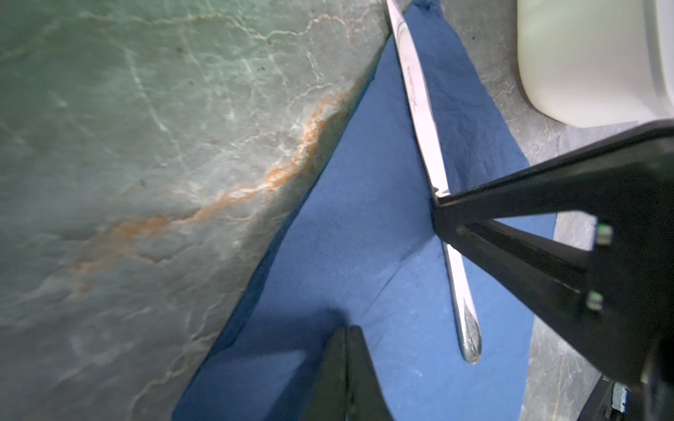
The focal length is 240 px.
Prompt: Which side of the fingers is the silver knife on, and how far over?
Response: About 3.7 centimeters right.

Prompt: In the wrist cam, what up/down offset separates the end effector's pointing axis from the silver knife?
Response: The silver knife is 9.0 centimeters up.

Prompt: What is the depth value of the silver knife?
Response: Close to 11.7 centimeters.

